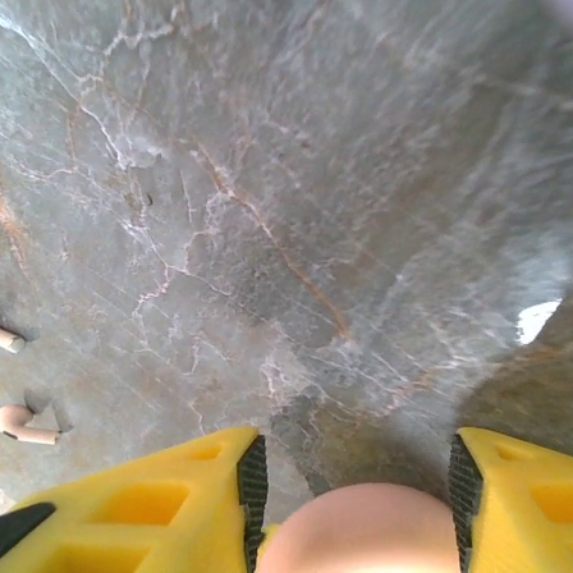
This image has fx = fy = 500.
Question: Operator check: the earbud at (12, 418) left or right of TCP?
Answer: Left

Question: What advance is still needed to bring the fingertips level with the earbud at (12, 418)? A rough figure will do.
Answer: 0.11 meters

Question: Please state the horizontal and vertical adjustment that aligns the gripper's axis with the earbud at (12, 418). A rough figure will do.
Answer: 0.17 meters to the left and 0.10 meters down

